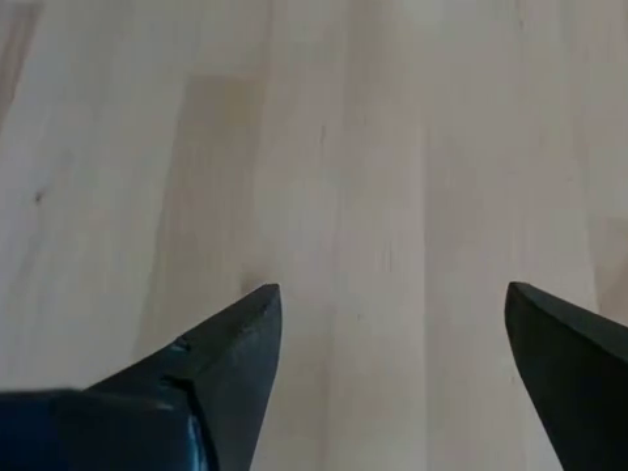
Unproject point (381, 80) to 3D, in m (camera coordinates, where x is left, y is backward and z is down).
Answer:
(-0.041, -0.256, -0.094)

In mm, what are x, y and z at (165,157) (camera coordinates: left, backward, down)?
(81, -240, -43)

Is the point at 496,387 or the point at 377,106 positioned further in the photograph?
the point at 377,106

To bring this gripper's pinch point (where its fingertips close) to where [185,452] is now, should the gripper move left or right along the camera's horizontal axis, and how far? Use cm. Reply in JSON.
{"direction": "left", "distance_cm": 3.7}

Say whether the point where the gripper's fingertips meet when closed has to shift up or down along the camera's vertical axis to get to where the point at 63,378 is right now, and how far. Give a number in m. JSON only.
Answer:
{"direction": "down", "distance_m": 0.048}

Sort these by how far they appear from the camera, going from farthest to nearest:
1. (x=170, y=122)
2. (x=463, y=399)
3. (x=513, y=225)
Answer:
(x=170, y=122) → (x=513, y=225) → (x=463, y=399)

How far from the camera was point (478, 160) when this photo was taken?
0.239 meters

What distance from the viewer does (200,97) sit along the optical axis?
252 mm

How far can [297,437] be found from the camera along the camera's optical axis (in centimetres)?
19.6

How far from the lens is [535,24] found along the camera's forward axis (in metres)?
0.269

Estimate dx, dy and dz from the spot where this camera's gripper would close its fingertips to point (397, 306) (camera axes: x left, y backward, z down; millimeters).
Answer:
(-23, -106, 18)

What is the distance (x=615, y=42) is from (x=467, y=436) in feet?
0.875

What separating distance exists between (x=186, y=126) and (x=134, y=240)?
0.230 ft

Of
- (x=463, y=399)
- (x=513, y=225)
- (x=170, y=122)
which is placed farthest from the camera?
(x=170, y=122)

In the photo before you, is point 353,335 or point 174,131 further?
point 174,131

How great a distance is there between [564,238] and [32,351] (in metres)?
0.275

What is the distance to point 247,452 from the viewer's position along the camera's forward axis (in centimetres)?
8.5

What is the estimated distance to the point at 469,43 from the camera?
0.264 meters

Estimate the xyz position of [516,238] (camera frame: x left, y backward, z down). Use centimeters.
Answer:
(-11.0, -22.4, 0.2)

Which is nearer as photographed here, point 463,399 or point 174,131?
point 463,399

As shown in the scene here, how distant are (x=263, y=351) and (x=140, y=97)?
0.211m

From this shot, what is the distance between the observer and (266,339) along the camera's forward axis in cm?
9.3

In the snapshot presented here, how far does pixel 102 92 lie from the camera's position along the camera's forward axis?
25.3 centimetres

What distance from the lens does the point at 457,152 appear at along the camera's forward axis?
24.1cm

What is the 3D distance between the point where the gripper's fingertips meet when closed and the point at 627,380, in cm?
5.5

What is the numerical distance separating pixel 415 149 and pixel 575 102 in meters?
0.109

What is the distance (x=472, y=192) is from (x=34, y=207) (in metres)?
0.233
